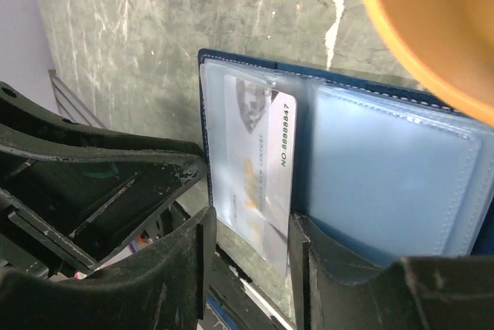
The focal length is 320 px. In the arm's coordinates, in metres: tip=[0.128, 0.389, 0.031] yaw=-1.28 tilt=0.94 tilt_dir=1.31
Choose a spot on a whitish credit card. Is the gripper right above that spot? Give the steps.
Whitish credit card: pixel (261, 107)
Spot straight below the gripper: (270, 208)
Gap right in the image ≈ -0.003 m
Gap up in the image ≈ 0.048 m
Image right, in the arm's axes = (cos(yaw), sin(yaw)) = (cos(-1.28), sin(-1.28)) = (0.287, -0.958)
Image up, in the arm's axes = (-sin(yaw), cos(yaw)) = (0.958, 0.287)
Move = gap right · image right + gap up · image up = -0.003 · (0.287, -0.958) + 0.048 · (0.958, 0.287) = (0.045, 0.017) m
New position = tip + move = (0.128, 0.389) + (0.045, 0.017) = (0.173, 0.406) m
Distance to move = √(0.045² + 0.017²) = 0.048 m
Lined up (within 0.02 m)? 0.048 ≥ 0.02, so no
